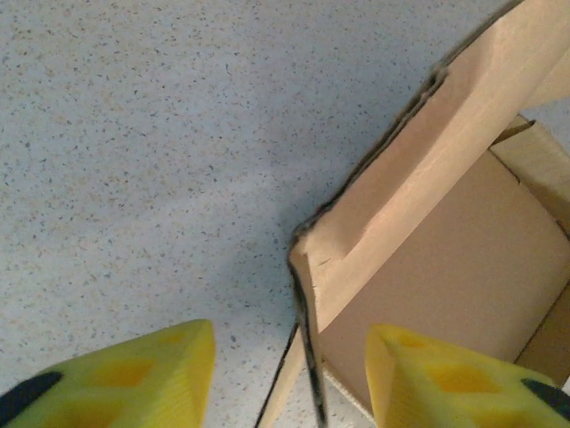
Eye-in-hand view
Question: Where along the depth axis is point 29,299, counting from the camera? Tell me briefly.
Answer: 23.8 cm.

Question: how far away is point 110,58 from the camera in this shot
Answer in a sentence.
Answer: It's about 29.7 cm away.

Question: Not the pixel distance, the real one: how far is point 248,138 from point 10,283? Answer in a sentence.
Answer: I get 21.0 cm.

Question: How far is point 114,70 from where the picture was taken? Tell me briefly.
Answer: Roughly 29.5 cm from the viewpoint.

